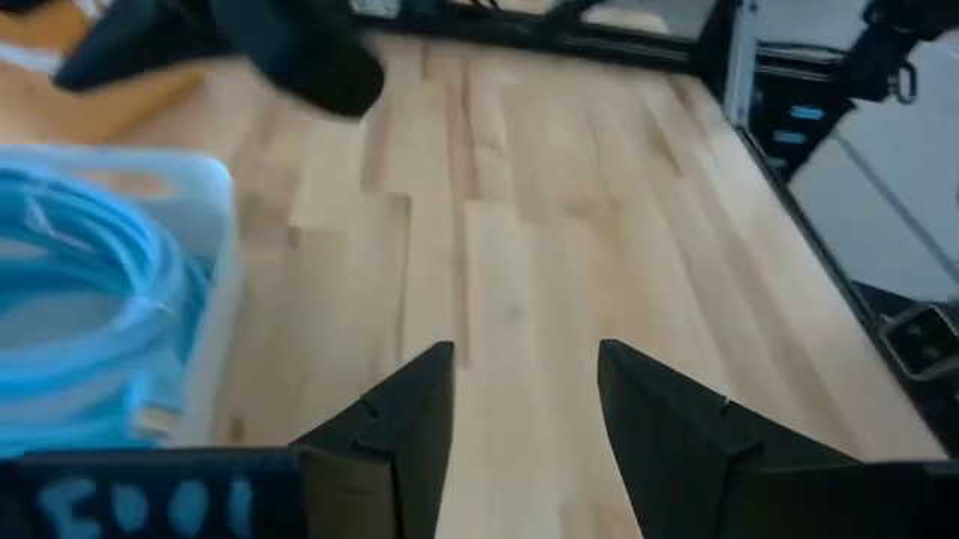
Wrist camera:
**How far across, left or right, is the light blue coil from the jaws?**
Left: 205 mm.

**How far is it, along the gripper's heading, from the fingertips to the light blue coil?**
141 mm.

